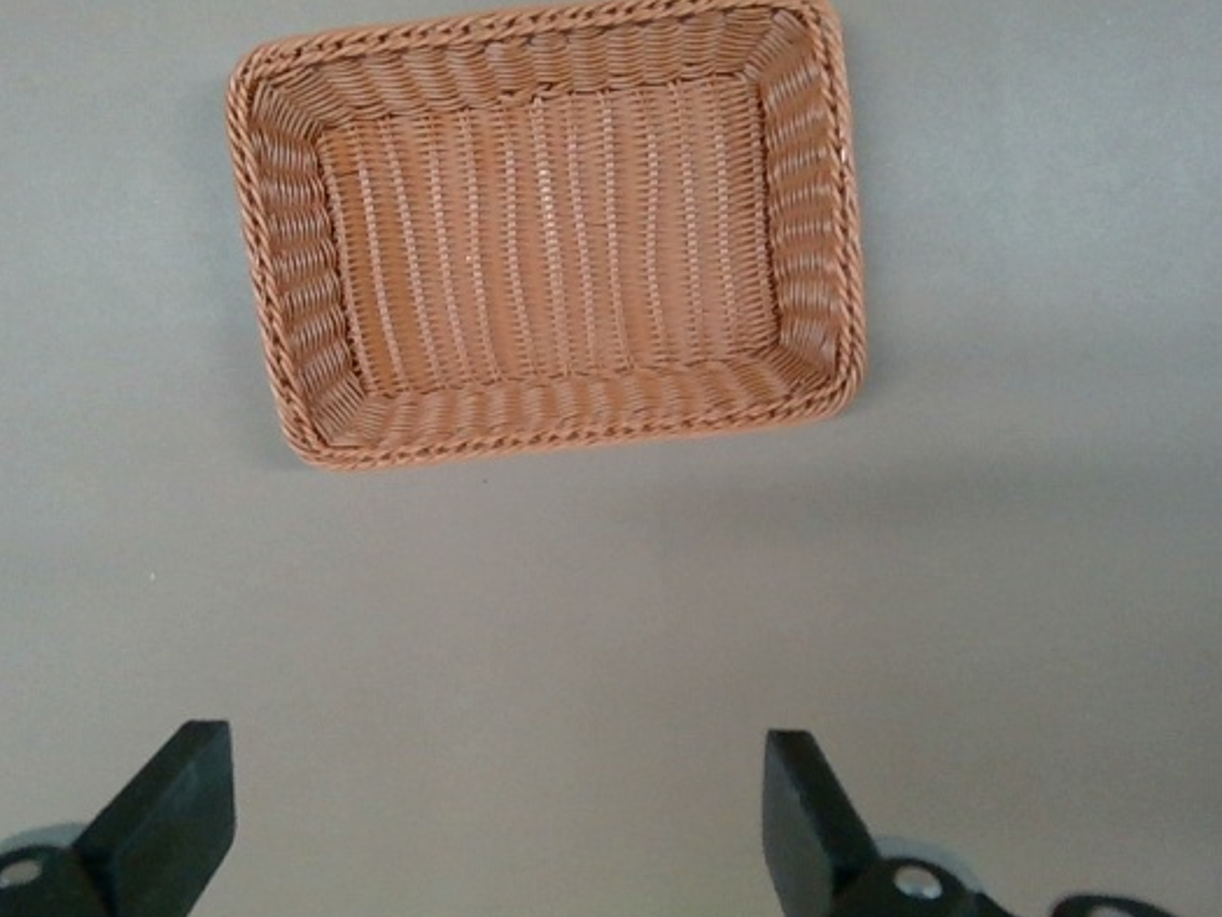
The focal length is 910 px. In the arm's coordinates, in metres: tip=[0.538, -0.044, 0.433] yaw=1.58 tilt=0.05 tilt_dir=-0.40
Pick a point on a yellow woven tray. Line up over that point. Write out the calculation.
Yellow woven tray: pixel (542, 227)
Going straight down, the gripper lands at: (555, 442)
Offset right in the picture ≈ -0.005 m
Offset up in the picture ≈ 0.138 m
Picture right, in the arm's axes = (cos(yaw), sin(yaw)) = (cos(1.58), sin(1.58)) = (-0.009, 1.000)
Picture up, in the arm's axes = (-sin(yaw), cos(yaw)) = (-1.000, -0.009)
Move = offset right * picture right + offset up * picture up = -0.005 * (-0.009, 1.000) + 0.138 * (-1.000, -0.009) = (-0.138, -0.006) m
Goal = tip + move = (0.538, -0.044) + (-0.138, -0.006) = (0.400, -0.050) m
Length of the move = sqrt((-0.138)^2 + (-0.006)^2) = 0.138 m
Lined up before the move (within 0.02 m)? 0.138 >= 0.02, so no
